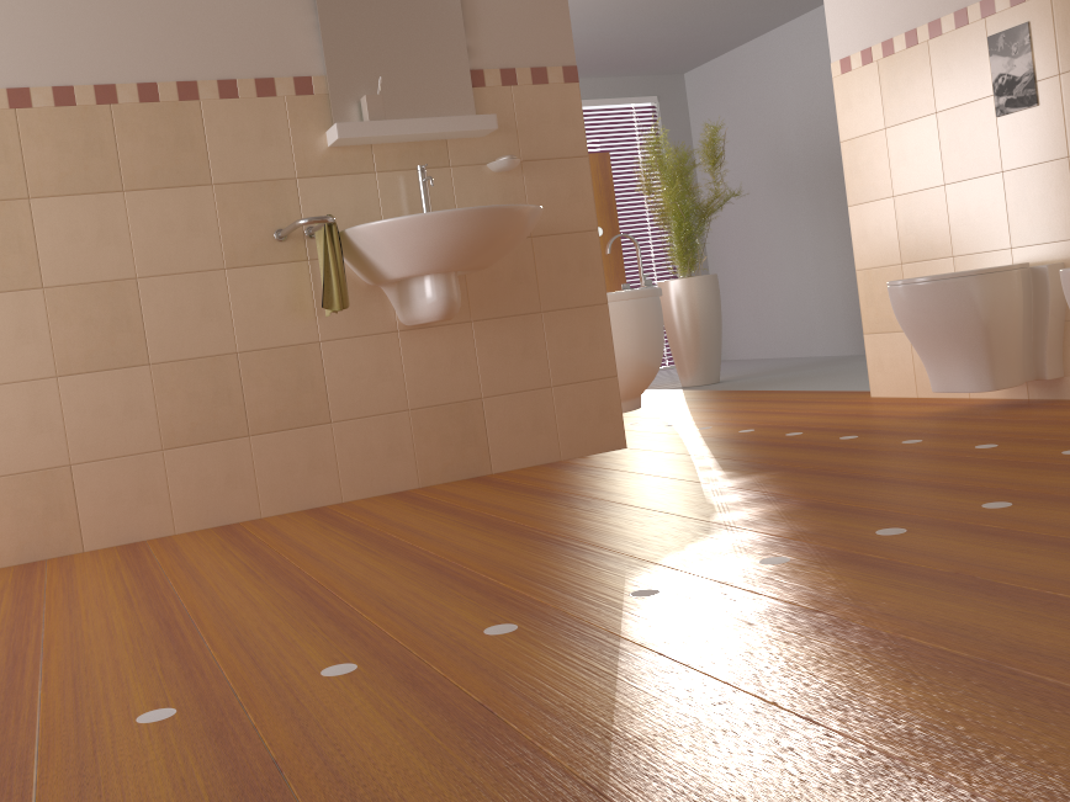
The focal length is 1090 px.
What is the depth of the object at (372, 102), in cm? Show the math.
Edges: (380, 76), (381, 119)
True span: about 14.0 cm
Apparent span = sqrt((381 - 380)^2 + (119 - 76)^2) = 43 px
Depth = focal length * true span / apparent span = 1090 * 14.0 / 43 = 354.9 cm
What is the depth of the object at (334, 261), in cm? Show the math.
Edges: (326, 223), (336, 312)
True span: about 27.7 cm
Apparent span = sqrt((336 - 326)^2 + (312 - 223)^2) = 90 px
Depth = focal length * true span / apparent span = 1090 * 27.7 / 90 = 335.5 cm
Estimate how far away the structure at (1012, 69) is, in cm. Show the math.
Edges: (1007, 29), (1017, 111)
True span: about 28.1 cm
Apparent span = sqrt((1017 - 1007)^2 + (111 - 29)^2) = 83 px
Depth = focal length * true span / apparent span = 1090 * 28.1 / 83 = 369.0 cm
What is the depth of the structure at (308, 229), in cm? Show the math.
Edges: (274, 232), (335, 222)
True span: about 19.0 cm
Apparent span = sqrt((335 - 274)^2 + (232 - 222)^2) = 62 px
Depth = focal length * true span / apparent span = 1090 * 19.0 / 62 = 334.0 cm
